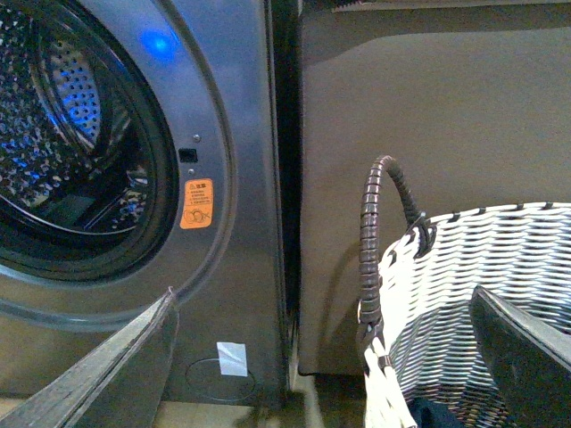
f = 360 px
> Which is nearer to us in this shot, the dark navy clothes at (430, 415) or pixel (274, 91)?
Pixel (274, 91).
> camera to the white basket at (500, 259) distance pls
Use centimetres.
Approx. 38.3 cm.
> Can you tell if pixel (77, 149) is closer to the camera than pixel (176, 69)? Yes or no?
No.
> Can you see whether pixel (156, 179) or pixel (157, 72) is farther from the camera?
Pixel (156, 179).
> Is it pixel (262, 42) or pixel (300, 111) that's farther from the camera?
Pixel (300, 111).
